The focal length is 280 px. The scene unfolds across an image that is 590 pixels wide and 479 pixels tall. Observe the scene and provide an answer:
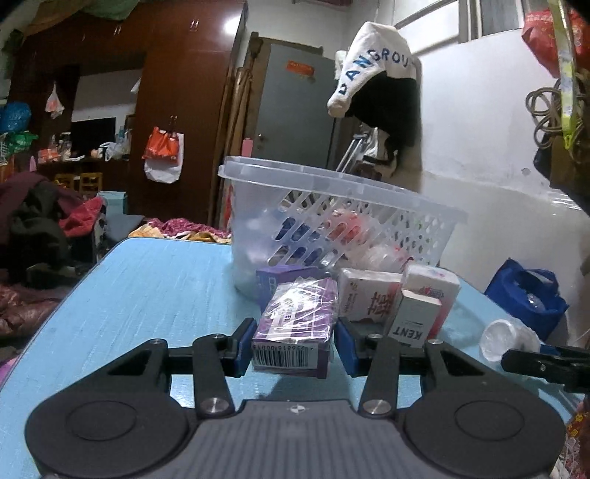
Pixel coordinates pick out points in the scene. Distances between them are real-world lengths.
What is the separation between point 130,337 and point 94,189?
2.585 m

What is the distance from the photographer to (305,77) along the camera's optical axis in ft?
7.475

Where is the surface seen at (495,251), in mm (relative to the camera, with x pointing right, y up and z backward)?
(674, 35, -764)

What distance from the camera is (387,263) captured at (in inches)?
10.98

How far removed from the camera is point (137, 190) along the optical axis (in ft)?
6.861

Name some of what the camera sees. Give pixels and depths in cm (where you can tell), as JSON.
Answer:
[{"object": "purple box", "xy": [280, 278]}, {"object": "clear plastic basket", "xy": [332, 217]}, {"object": "blue table", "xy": [148, 287], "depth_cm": 25.3}, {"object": "pink-and-white tissue pack", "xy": [431, 291], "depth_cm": 22.2}, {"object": "blue bag", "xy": [527, 291], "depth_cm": 58.9}, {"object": "KENT box", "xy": [415, 320], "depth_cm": 21.8}]

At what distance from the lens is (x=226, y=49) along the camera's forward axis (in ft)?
5.869

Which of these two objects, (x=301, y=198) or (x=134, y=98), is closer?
(x=301, y=198)

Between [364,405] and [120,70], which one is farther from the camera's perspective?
[120,70]

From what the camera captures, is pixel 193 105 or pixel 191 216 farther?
pixel 191 216

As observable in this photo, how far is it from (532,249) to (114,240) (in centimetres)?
154.0

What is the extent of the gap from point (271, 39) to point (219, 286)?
305.8 centimetres

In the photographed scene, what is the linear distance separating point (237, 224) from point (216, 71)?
232.7 cm

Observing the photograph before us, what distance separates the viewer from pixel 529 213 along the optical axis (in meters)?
0.619

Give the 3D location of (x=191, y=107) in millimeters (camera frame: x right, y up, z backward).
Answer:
(-891, 1302, -1941)

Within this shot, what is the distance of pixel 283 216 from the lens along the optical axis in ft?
0.784

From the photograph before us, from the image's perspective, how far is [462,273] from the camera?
3.020 ft

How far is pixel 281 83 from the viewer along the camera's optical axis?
2.256 m
